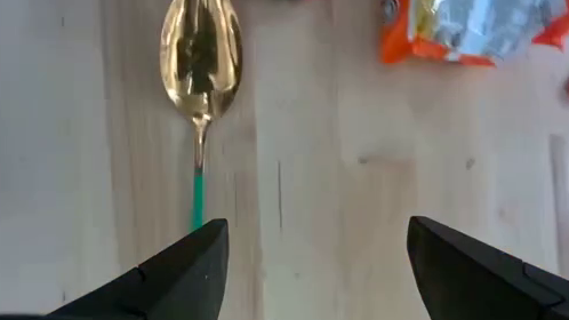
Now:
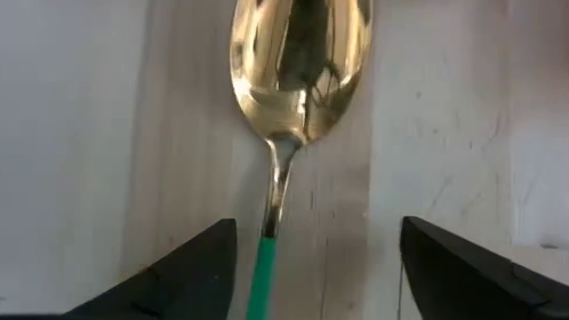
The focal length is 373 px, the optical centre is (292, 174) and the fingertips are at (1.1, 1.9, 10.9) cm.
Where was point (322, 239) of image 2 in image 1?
[231, 173]
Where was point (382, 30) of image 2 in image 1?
[254, 44]
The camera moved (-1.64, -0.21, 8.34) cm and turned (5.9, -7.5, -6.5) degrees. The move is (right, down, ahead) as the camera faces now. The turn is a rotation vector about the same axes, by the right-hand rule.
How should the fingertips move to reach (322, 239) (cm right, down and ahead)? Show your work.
Same point in image 1: (231, 173)
Lens distortion: small
With the camera's turn undone = (231, 173) rotated by (-5.9, 7.5, 6.5) degrees = (278, 207)
Parallax in x = 278 - 322 = -44 px
Pixels from centre = 278 - 292 = -14 px
Depth = (focal length * move right - pixels from centre * move ahead) / parallax = (373 * (-1.64) - (-14) * 8.34) / (-44) = (-611.72 - (-116.76)) / (-44) = -494.96 / (-44) = 11.2 cm
Right of the camera = (x - centre x) * depth / focal length = (322 - 292) * 11.2 / 373 = 0.9 cm
Down from the camera = (y - centre y) * depth / focal length = (239 - 174) * 11.2 / 373 = 2.0 cm
Offset = (right, down, depth) - fingertips = (0.9, 2.0, 11.2) - (1.1, 1.9, 10.9) = (-0.2, 0.1, 0.3) cm
Between the fingers? yes
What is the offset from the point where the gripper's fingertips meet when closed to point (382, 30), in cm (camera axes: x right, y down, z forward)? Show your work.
Same point in image 1: (254, 44)
Lens distortion: small
With the camera's turn undone = (254, 44) rotated by (-5.9, 7.5, 6.5) degrees = (316, 85)
Parallax in x = 316 - 382 = -66 px
Pixels from centre = 316 - 292 = 24 px
Depth = (focal length * move right - pixels from centre * move ahead) / parallax = (373 * (-1.64) - 24 * 8.34) / (-66) = (-611.72 - 200.16) / (-66) = -811.88 / (-66) = 12.3 cm
Right of the camera = (x - centre x) * depth / focal length = (382 - 292) * 12.3 / 373 = 3.0 cm
Down from the camera = (y - centre y) * depth / focal length = (30 - 174) * 12.3 / 373 = -4.7 cm
Offset = (right, down, depth) - fingertips = (3.0, -4.7, 12.3) - (1.1, 1.9, 10.9) = (1.9, -6.6, 1.4) cm
Between the fingers? no
